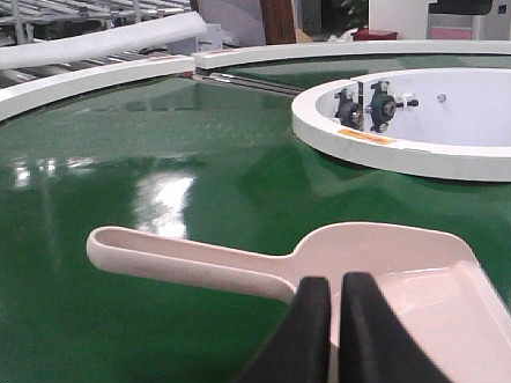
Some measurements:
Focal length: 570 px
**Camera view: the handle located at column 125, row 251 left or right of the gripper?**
Left

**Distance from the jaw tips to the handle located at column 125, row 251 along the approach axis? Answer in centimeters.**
Around 20cm

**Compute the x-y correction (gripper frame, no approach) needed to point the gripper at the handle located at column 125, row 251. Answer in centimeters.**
Left: 12cm; down: 10cm

